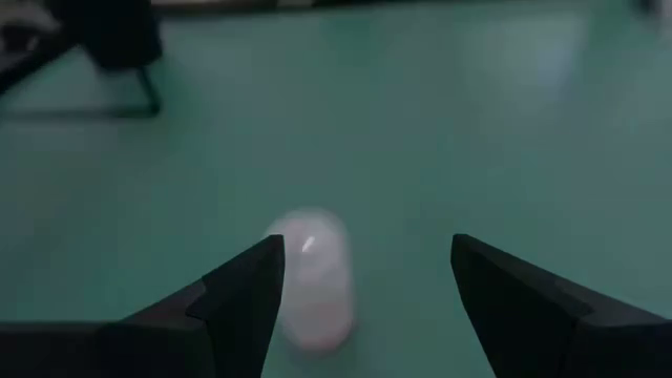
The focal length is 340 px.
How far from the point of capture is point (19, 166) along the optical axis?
28.4 centimetres

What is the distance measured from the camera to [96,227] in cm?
22.5

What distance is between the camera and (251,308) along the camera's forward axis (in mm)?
78

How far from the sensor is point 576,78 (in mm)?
319

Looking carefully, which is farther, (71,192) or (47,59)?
(47,59)

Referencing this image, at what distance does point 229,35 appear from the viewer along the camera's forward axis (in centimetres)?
46.1

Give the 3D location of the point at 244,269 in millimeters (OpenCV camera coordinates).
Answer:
(-22, 18, 80)

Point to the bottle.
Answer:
[311, 277]

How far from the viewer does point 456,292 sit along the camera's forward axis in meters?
0.173

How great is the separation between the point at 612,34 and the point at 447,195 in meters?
0.337

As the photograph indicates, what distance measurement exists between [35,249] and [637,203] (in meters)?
0.379

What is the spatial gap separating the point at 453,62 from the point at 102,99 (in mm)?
373

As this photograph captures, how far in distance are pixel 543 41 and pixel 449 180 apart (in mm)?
266

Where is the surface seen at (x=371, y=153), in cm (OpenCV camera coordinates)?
(2.5, -2.9, 26.0)

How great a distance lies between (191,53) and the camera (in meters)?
0.426

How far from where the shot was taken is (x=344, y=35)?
1.413ft

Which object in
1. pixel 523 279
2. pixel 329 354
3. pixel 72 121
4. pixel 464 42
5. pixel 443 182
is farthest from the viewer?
pixel 464 42

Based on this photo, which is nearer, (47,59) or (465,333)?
(465,333)
